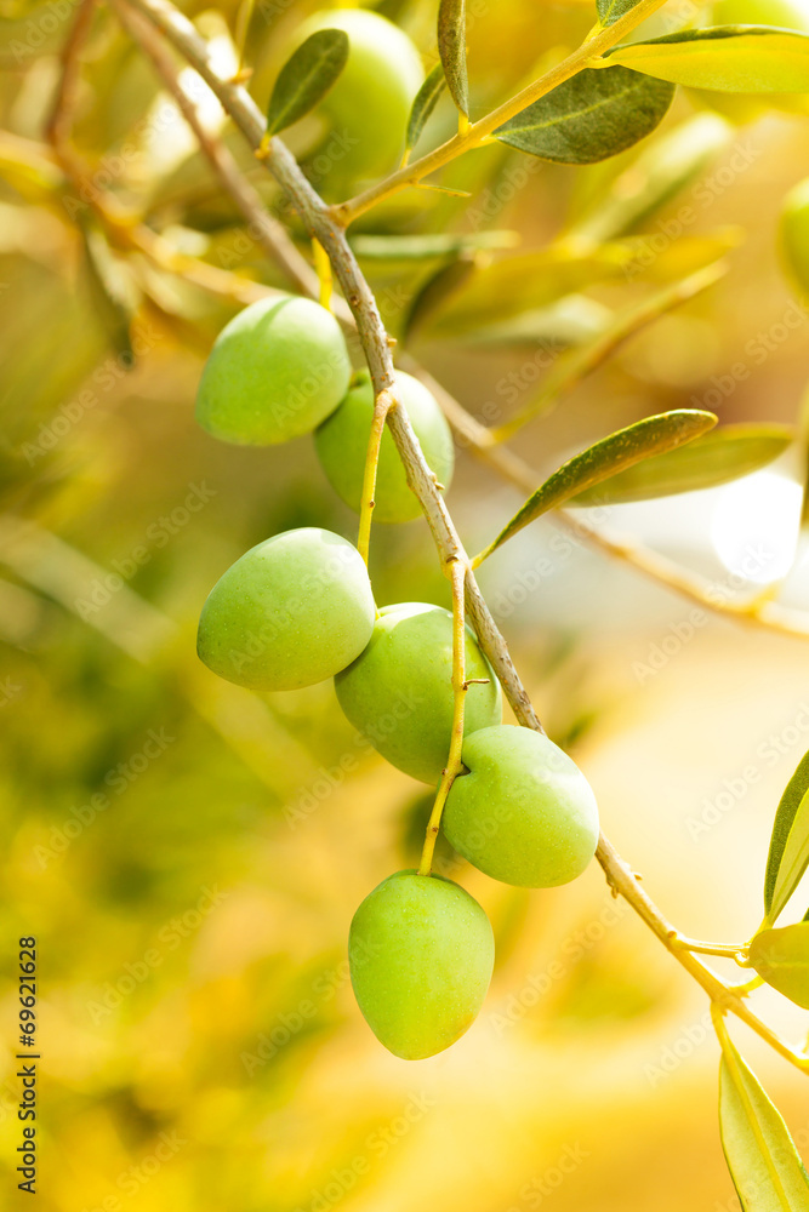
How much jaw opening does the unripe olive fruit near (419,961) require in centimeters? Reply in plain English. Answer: 1.7 centimetres
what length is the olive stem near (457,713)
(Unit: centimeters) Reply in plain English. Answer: I make the olive stem near (457,713) about 3.6 centimetres.
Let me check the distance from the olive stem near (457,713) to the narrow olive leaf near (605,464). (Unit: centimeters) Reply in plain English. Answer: I'd say 4.5 centimetres.
